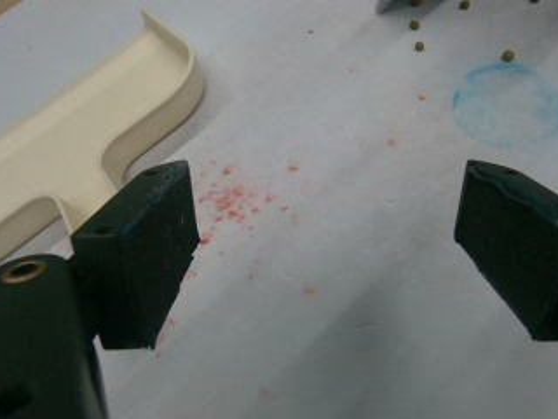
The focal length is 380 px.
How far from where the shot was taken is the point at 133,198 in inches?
3.52

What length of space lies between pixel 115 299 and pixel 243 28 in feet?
0.681

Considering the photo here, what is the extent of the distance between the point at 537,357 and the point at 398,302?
1.76 inches

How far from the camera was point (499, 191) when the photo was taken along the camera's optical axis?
0.081 metres

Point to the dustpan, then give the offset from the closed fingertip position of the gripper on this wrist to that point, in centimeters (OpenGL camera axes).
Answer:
(42,164), offset (-14.7, 2.1, -11.8)

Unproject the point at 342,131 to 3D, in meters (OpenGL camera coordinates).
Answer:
(0.030, 0.036, -0.175)

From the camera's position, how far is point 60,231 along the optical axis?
7.61 inches

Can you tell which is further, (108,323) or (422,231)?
(422,231)

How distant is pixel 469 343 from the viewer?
0.118 m

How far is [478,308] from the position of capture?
12.2 centimetres

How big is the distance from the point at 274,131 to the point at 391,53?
0.074m

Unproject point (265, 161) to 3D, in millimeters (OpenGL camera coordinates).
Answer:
(-6, 23, -180)

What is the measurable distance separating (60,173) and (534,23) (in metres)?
0.258

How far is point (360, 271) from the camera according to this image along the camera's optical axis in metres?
0.140

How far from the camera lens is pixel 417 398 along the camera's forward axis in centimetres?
11.5

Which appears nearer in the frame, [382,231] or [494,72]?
[382,231]

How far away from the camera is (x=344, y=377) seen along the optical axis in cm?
12.4

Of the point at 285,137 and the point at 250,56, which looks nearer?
the point at 285,137
